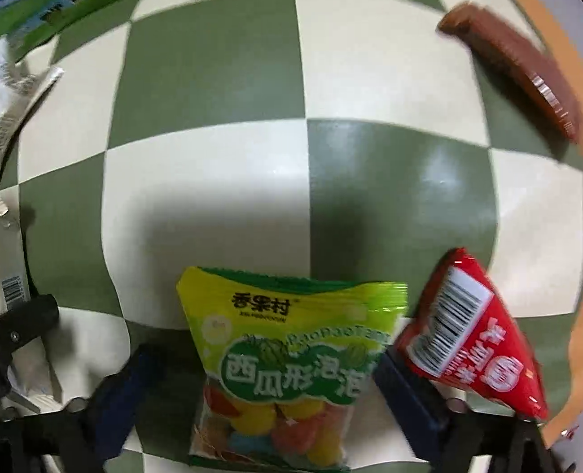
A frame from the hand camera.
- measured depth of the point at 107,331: 9.5 cm
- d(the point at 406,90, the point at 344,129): 3.3 cm
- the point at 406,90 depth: 9.0 cm
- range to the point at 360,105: 9.0 cm
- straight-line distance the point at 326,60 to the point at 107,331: 14.1 cm
